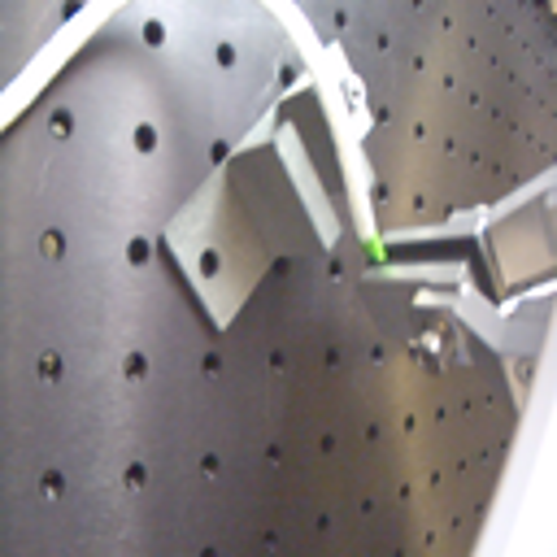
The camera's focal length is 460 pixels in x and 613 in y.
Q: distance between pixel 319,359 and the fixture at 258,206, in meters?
approx 0.052 meters
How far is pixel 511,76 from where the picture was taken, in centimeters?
The camera is 26.1 centimeters from pixel 511,76.
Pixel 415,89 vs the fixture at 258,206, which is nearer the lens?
Looks like the fixture at 258,206.
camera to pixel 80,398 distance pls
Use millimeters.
Roughly 117 millimeters from the viewpoint.
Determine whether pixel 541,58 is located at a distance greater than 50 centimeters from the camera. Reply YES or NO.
NO
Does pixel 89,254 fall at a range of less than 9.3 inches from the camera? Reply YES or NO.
YES
